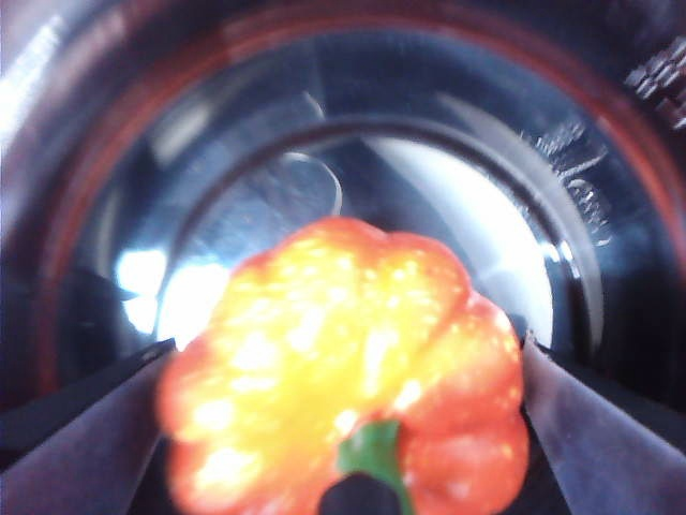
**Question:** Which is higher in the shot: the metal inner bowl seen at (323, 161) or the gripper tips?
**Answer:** In the shot, the metal inner bowl seen at (323, 161) appears higher than the gripper tips.

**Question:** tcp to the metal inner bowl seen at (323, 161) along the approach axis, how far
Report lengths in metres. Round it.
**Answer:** I'd say 0.04m.

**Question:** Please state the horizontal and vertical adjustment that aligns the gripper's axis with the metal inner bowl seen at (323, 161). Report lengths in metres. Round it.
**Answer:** Go 0.01m to the left and 0.04m up.

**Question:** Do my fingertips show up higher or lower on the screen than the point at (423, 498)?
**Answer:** In the picture, the fingertips appear higher than the point at (423, 498).

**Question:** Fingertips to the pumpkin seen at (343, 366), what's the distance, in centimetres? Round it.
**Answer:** 5cm in a straight line.

